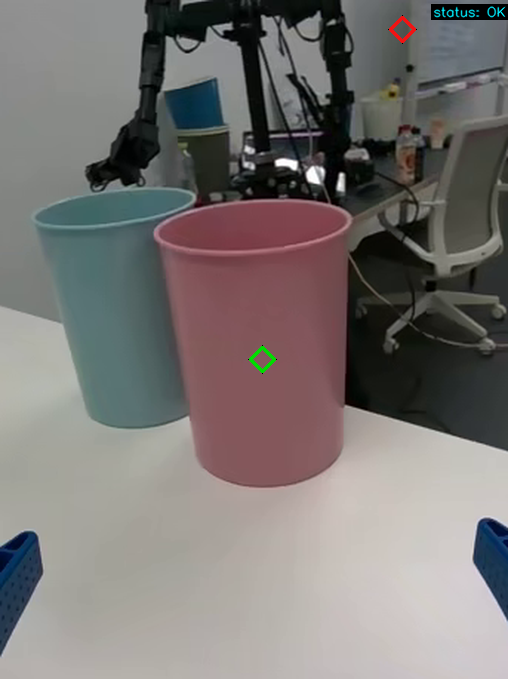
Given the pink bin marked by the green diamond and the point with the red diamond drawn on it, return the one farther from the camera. point with the red diamond drawn on it
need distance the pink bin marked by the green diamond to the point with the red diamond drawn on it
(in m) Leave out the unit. 3.76
